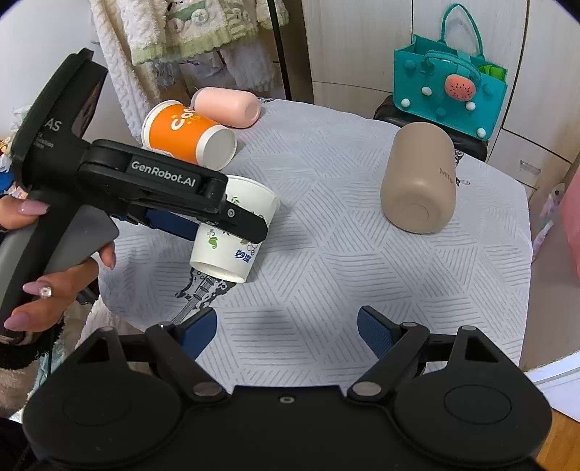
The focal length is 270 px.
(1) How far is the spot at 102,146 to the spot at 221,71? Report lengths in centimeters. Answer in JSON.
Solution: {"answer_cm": 131}
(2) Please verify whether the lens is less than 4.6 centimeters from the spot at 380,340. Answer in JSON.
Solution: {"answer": false}
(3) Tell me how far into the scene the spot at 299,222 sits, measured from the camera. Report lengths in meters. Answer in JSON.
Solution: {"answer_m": 0.28}
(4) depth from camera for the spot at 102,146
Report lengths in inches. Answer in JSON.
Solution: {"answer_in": 4}
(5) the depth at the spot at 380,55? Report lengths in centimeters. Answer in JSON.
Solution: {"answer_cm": 65}
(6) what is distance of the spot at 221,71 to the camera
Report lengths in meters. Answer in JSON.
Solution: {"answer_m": 1.10}
